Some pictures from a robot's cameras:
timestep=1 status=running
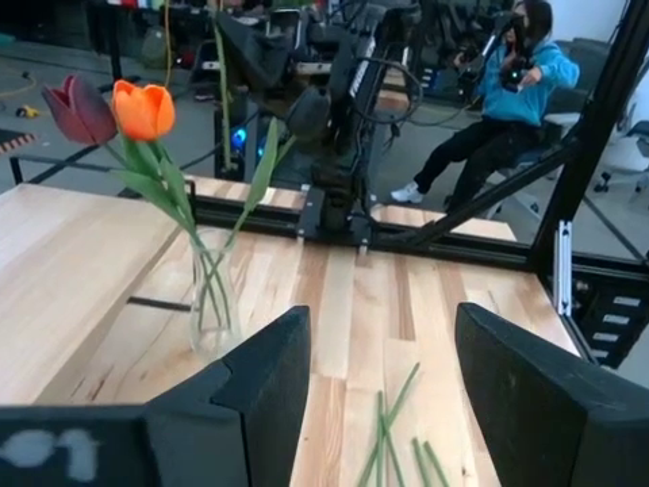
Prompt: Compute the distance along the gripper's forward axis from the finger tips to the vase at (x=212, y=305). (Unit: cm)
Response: 35.6 centimetres more.

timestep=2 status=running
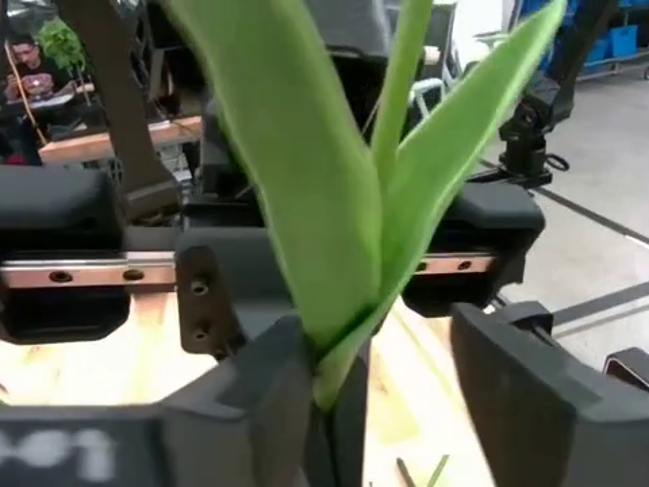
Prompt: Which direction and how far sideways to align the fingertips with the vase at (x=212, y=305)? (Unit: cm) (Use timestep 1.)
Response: Probably 16.7 centimetres to the left.

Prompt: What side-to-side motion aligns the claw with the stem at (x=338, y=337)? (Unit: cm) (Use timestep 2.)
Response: Looks like 1.2 centimetres to the left.

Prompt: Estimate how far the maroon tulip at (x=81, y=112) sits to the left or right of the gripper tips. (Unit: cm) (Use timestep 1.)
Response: 19.5 centimetres to the left.

